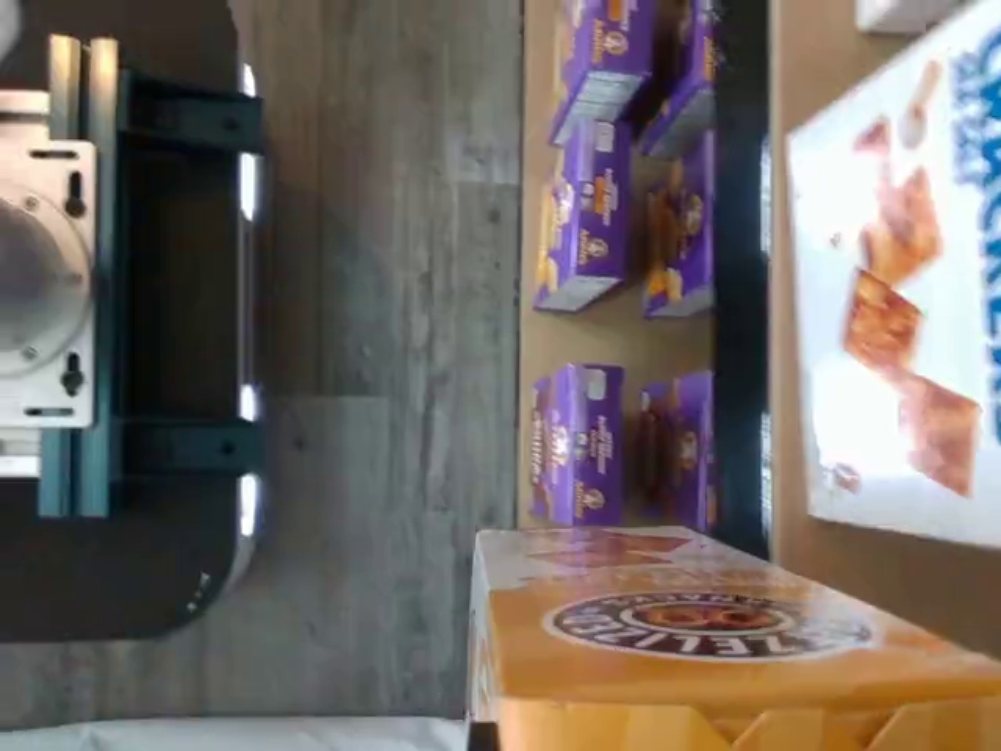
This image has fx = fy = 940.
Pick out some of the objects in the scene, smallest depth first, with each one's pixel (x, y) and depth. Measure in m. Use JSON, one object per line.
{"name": "cardboard shelf", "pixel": [818, 52], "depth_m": 0.364}
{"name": "cardboard shelf", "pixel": [731, 341], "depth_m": 0.399}
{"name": "purple box", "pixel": [576, 471], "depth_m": 0.796}
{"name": "purple box", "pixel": [584, 237], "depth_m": 0.814}
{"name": "purple box", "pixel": [606, 47], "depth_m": 0.827}
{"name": "purple box", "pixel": [678, 459], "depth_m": 0.877}
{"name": "purple box", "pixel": [688, 110], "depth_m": 0.896}
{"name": "purple box", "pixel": [679, 212], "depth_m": 0.905}

